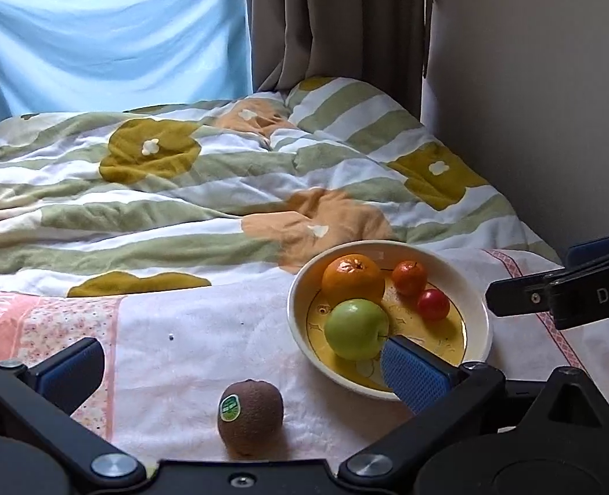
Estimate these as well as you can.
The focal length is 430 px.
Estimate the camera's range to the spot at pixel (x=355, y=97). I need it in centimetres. 115.1 centimetres.
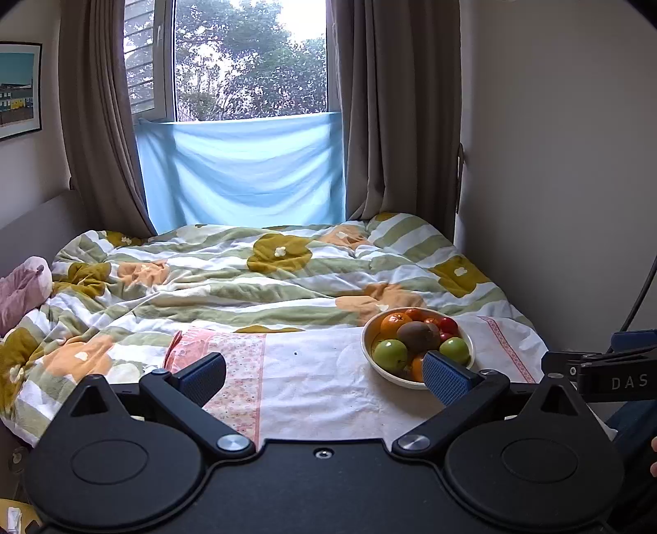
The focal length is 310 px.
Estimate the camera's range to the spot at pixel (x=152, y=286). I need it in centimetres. 101.2 centimetres.
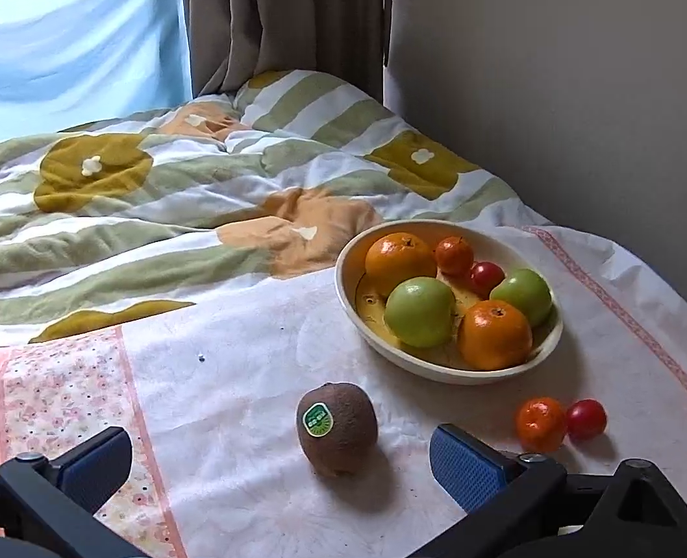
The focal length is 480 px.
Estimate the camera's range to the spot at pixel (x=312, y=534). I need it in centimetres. 25.7 centimetres.
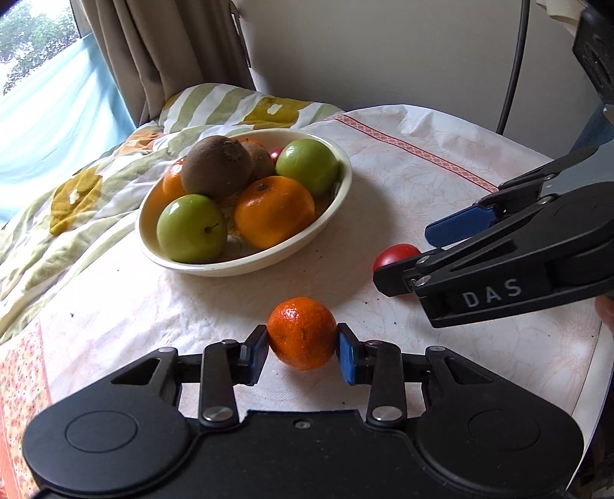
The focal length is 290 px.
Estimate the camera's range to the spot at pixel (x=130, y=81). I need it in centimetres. 81.5 centimetres.
